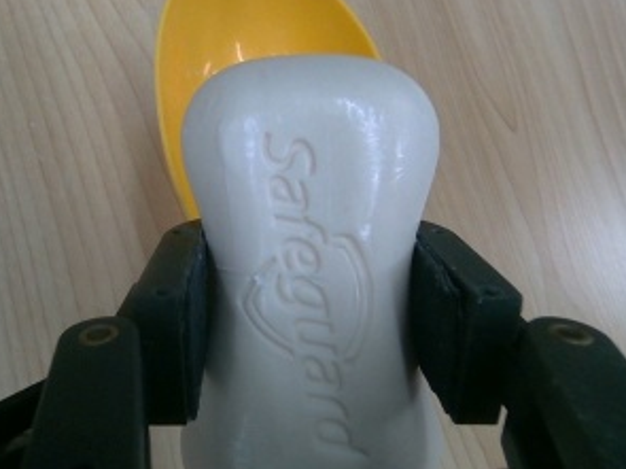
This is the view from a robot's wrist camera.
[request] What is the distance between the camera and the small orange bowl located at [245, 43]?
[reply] It's 186 millimeters away.
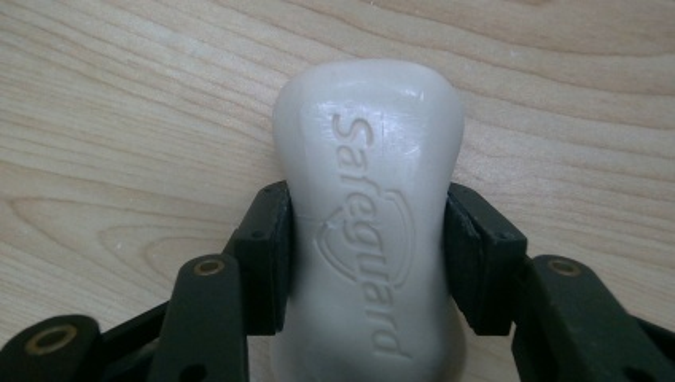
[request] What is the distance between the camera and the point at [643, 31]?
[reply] It's 113 millimeters away.
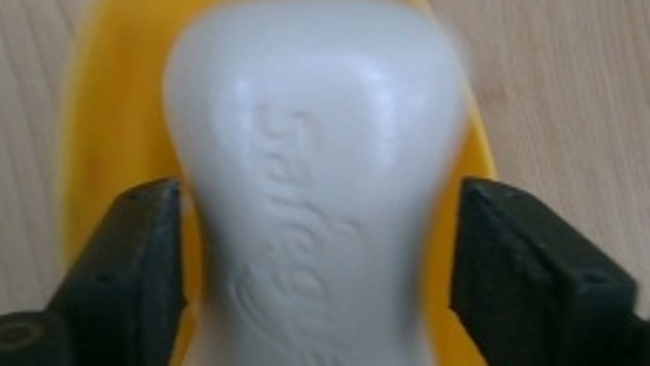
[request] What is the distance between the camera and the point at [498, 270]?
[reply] It's 84 millimeters away.
